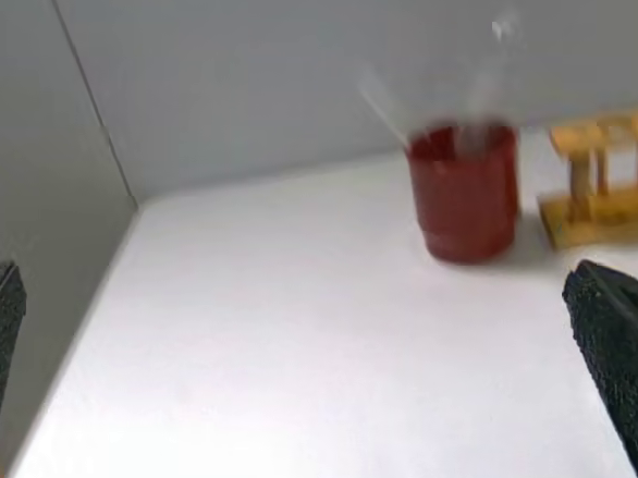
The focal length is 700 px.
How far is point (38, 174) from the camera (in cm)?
81.7
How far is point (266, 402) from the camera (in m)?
0.479
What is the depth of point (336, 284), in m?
0.565
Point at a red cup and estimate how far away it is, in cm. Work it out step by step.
Pixel: (463, 182)
Opposite edges: (413, 194), (516, 192)
Apparent size = sqrt((516 - 413)^2 + (194 - 192)^2) = 103 px
Real size ≈ 7.2 cm
Distance = focal length * real size / apparent size = 700 * 7.2 / 103 = 48.9 cm
